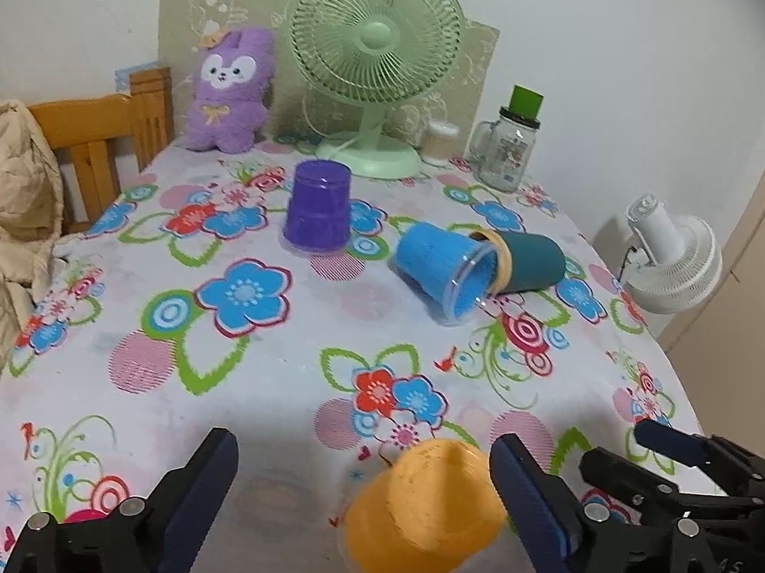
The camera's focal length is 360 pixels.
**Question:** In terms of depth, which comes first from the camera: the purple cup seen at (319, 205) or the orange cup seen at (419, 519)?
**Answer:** the orange cup

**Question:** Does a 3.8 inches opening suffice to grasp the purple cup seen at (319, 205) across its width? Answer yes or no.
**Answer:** yes

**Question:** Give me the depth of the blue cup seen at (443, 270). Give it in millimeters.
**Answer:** 282 millimeters

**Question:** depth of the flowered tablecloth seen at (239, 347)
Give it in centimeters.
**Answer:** 26.3 centimeters

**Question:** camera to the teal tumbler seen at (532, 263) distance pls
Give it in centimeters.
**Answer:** 33.1 centimeters

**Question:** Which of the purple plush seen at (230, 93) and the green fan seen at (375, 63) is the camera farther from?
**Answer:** the purple plush

